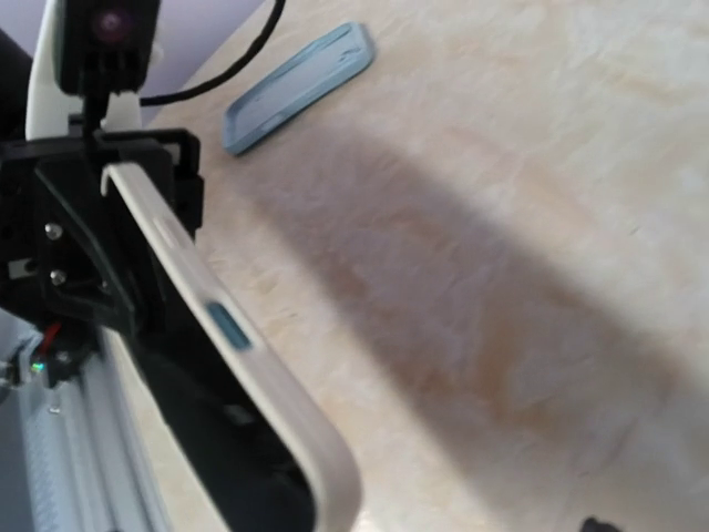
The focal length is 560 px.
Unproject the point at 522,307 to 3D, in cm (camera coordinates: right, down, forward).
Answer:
(8.3, 2.0, 26.5)

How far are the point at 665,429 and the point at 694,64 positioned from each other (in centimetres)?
19.8

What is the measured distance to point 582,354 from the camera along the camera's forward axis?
0.778 ft

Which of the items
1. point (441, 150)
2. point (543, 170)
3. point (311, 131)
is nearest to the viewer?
point (543, 170)

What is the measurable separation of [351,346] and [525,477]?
123 millimetres

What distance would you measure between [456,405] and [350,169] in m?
0.193

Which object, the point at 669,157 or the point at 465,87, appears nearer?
the point at 669,157

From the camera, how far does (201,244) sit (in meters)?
0.451

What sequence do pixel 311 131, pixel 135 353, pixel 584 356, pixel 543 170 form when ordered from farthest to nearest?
pixel 311 131 → pixel 543 170 → pixel 584 356 → pixel 135 353

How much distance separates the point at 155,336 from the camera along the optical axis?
17.9 cm

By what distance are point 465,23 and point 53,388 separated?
464 mm

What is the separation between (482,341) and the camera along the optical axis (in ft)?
0.881

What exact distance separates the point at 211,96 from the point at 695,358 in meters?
0.528

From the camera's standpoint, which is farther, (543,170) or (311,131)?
(311,131)

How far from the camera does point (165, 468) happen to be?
1.133 feet

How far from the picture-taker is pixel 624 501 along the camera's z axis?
19.8 cm

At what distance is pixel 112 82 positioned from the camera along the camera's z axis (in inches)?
7.96

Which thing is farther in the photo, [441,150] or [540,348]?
[441,150]

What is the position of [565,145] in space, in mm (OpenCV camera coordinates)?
(119, -66, 296)

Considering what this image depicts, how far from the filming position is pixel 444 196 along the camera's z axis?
1.078ft

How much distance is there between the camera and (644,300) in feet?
0.759

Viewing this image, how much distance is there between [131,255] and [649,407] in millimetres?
207

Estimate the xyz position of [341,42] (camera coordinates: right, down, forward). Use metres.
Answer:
(-0.007, -0.201, 0.489)
